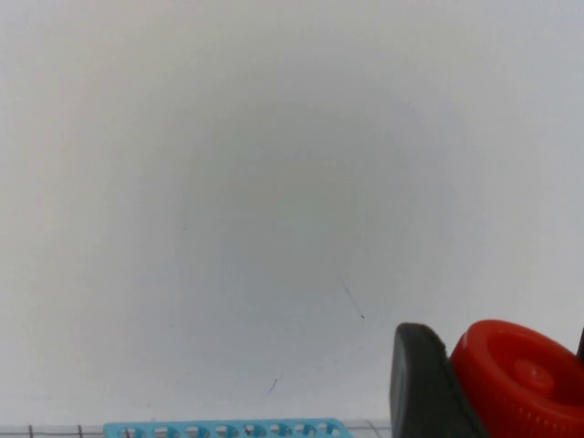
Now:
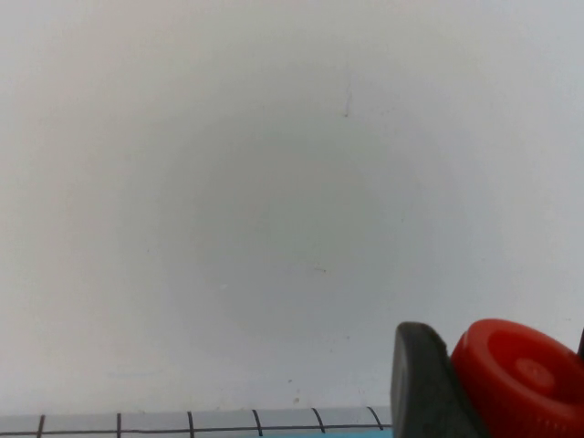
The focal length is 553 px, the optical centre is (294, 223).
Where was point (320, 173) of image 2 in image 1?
[167, 251]
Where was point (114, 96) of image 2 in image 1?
[39, 203]
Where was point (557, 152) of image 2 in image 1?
[312, 243]
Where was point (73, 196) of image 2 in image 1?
[6, 262]
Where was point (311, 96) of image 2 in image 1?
[162, 206]
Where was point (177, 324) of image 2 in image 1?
[67, 351]
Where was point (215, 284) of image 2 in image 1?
[95, 323]
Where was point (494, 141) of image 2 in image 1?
[274, 235]
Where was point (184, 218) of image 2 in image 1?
[77, 278]
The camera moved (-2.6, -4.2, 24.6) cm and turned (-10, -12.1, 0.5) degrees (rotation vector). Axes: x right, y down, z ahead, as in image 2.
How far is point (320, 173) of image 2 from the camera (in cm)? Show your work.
Match in image 1: (167, 251)
Lens distortion: small
With the camera's turn undone = (167, 251) rotated by (10, 12.1, -0.5) degrees = (286, 155)
Shift in x = 286 - 320 = -34 px
Pixels from centre = 286 - 294 = -8 px
Depth = (focal length * move right - pixels from centre * move ahead) / shift = (553 * (-2.6) - (-8) * 24.6) / (-34) = (-1437.8 - (-196.8)) / (-34) = -1241 / (-34) = 36.5 cm
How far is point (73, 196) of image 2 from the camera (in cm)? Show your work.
Match in image 1: (6, 262)
Lens distortion: small
With the camera's turn undone = (6, 262) rotated by (10, 12.1, -0.5) degrees = (141, 167)
Shift in x = 141 - 73 = 68 px
Pixels from centre = 141 - 294 = -153 px
Depth = (focal length * move right - pixels from centre * move ahead) / shift = (553 * (-2.6) - (-153) * 24.6) / 68 = (-1437.8 - (-3763.8)) / 68 = 2326 / 68 = 34.2 cm
